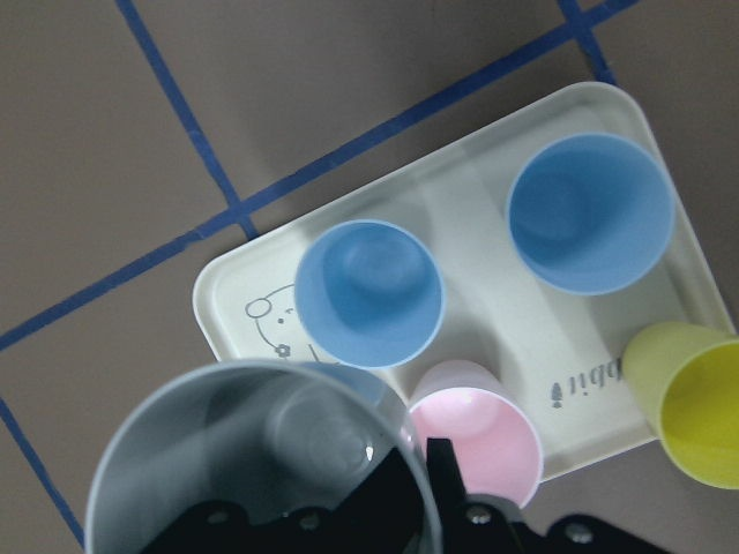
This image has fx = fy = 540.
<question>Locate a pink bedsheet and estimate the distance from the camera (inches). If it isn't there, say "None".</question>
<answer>None</answer>
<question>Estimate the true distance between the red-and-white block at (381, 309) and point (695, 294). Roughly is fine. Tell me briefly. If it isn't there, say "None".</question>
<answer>None</answer>
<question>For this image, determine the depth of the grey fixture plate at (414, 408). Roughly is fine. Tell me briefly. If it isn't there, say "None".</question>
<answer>None</answer>
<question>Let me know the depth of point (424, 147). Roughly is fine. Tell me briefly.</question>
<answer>The z-distance from the camera to point (424, 147) is 13 in.</answer>
